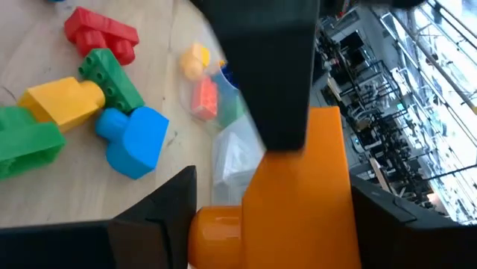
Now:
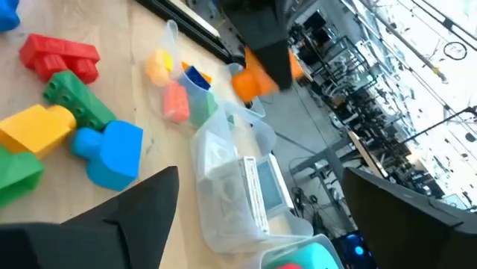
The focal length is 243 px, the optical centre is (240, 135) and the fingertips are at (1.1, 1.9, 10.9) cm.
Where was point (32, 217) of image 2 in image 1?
[44, 190]
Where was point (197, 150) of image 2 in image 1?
[218, 151]
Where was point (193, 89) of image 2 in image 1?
[225, 87]
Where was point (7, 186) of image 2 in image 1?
[26, 154]
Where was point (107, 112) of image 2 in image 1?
[137, 96]
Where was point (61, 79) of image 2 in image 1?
[98, 56]
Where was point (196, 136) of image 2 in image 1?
[219, 136]
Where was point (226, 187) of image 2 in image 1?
[242, 195]
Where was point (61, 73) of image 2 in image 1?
[99, 50]
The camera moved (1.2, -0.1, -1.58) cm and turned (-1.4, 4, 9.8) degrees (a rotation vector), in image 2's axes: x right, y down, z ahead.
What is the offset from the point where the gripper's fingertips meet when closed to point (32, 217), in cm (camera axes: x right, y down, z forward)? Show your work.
Same point in image 1: (44, 190)
Lens distortion: small
Corrected for the turn = (44, 190) rotated by (1.4, -4, -9.8) degrees = (29, 223)
Disparity in y = 223 - 217 = 6 px, too small to triangulate
Estimated depth ≈ 17.9 cm
Right of the camera ≈ -15.6 cm
Down from the camera ≈ 6.1 cm
Offset = (right, down, depth) - fingertips = (-15.6, 6.1, 17.9) - (1.1, 1.9, 10.9) = (-16.7, 4.2, 7.0) cm
Between the fingers? no
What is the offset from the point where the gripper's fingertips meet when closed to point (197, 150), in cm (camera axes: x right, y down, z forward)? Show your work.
Same point in image 1: (218, 151)
Lens distortion: small
Corrected for the turn = (218, 151) rotated by (1.4, -4, -9.8) degrees = (203, 150)
Disparity in x = 203 - 197 = 6 px, too small to triangulate
Estimated depth ≈ 34.9 cm
Right of the camera = (x - centre x) × depth / focal length = (197 - 240) × 34.9 / 243 = -6.2 cm
Down from the camera = (y - centre y) × depth / focal length = (150 - 135) × 34.9 / 243 = 2.2 cm
Offset = (right, down, depth) - fingertips = (-6.2, 2.2, 34.9) - (1.1, 1.9, 10.9) = (-7.3, 0.3, 24.0) cm
Between the fingers? no
